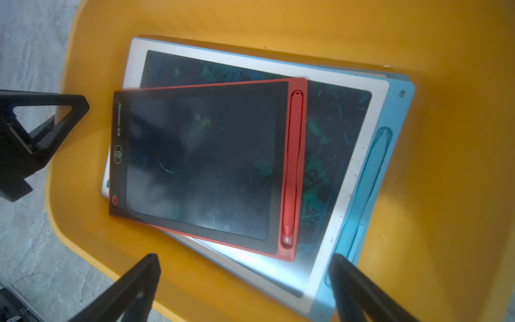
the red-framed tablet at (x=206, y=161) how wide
14.0 cm

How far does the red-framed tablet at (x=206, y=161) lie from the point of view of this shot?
17.4 cm

